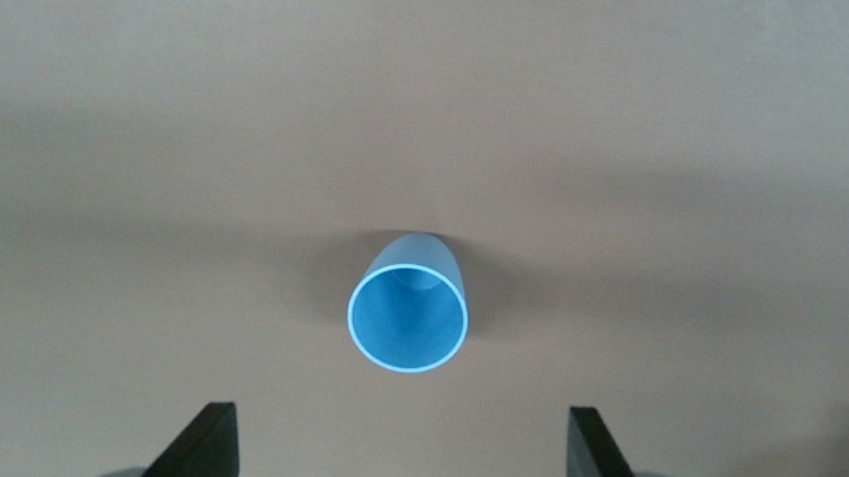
Query: For this frame, decide whether the end effector is aligned with the mid-blue cup at (408, 316) to within 33 millimetres. Return a boolean.
Result: False
Query: 480 millimetres forward along the gripper axis — would that still leave it short of the mid-blue cup at (408, 316)? Return a boolean.
Result: False
